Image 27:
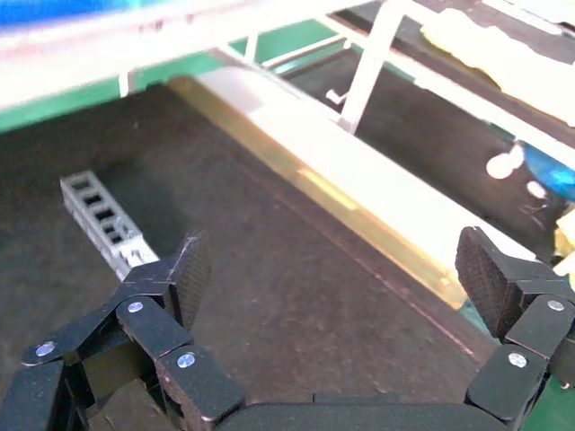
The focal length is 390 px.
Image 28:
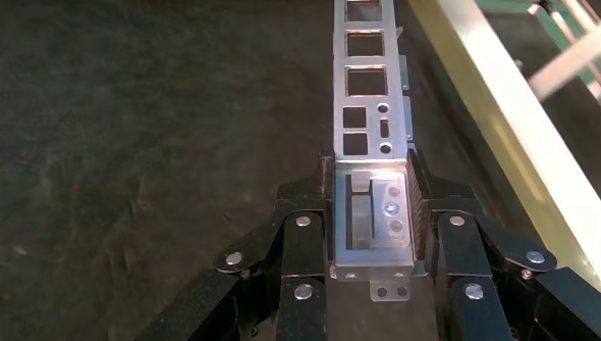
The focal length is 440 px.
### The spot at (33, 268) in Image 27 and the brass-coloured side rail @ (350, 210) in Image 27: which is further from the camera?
The brass-coloured side rail @ (350, 210) in Image 27.

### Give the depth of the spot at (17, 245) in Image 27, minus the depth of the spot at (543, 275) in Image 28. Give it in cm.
24.4 centimeters.

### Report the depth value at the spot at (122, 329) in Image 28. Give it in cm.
20.8 centimeters.

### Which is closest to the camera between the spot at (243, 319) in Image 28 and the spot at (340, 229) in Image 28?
The spot at (243, 319) in Image 28.

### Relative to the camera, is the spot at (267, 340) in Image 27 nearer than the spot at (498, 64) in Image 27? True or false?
True.

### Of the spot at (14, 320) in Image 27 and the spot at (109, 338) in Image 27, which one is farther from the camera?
The spot at (14, 320) in Image 27.

